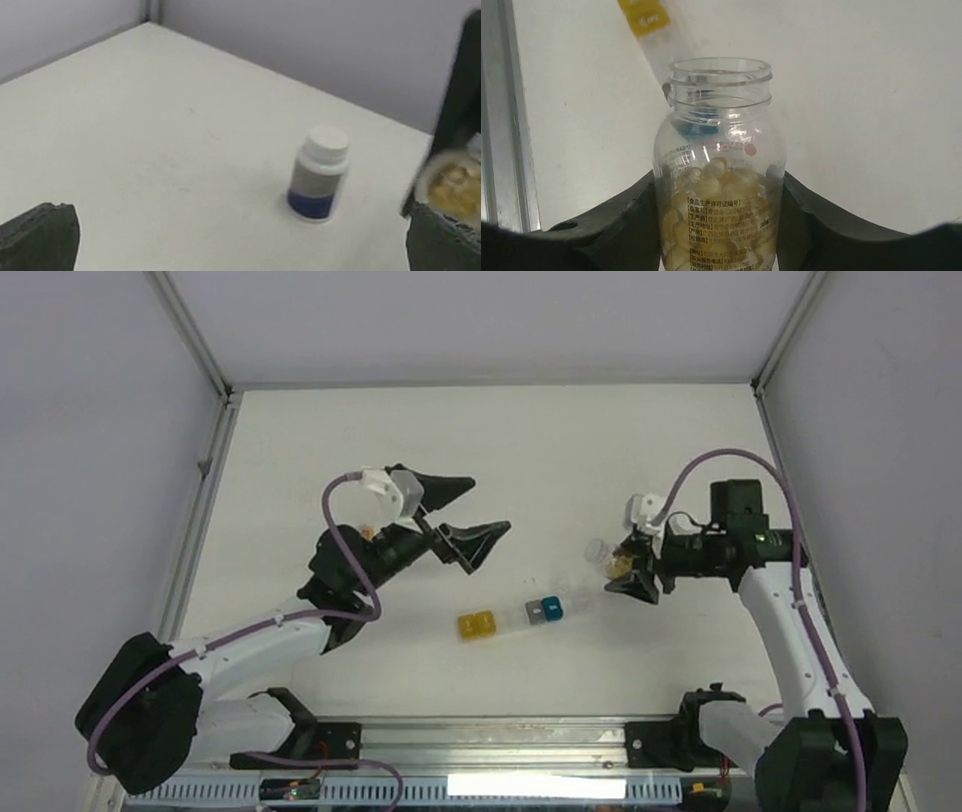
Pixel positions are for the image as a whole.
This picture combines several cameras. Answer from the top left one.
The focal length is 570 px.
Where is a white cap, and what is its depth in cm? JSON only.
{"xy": [326, 142], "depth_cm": 51.5}
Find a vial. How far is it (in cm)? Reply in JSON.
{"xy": [467, 198], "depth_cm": 30.7}
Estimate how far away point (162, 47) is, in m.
0.815
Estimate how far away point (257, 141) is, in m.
0.653
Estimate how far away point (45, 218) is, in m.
0.130
